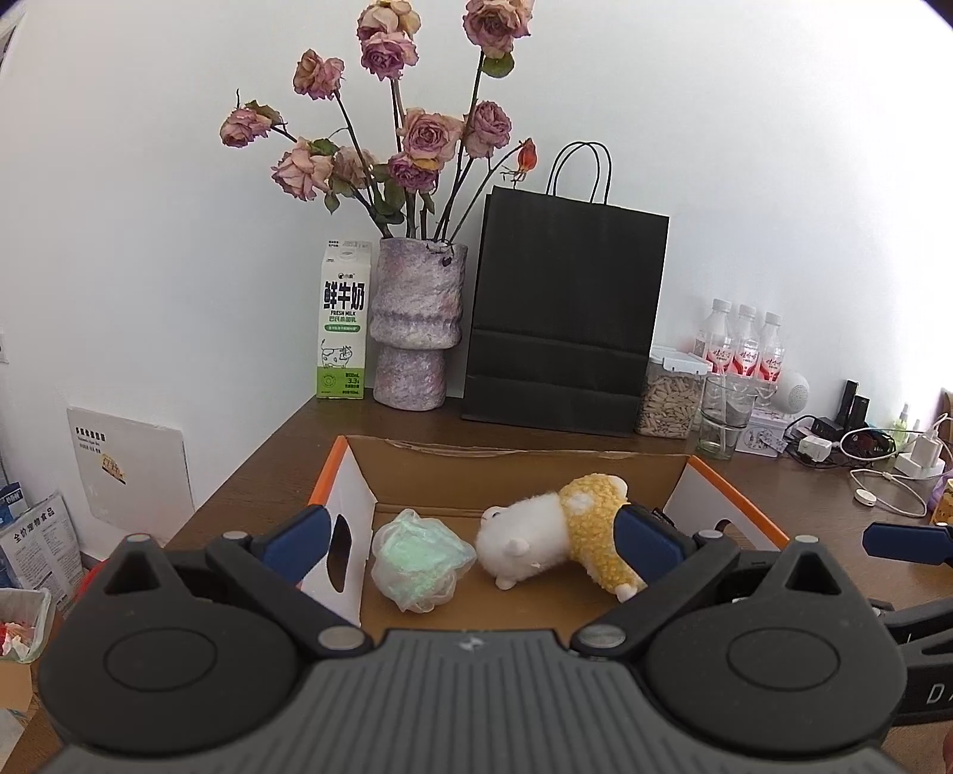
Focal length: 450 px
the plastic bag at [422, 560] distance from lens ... 255mm
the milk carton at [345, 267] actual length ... 231mm
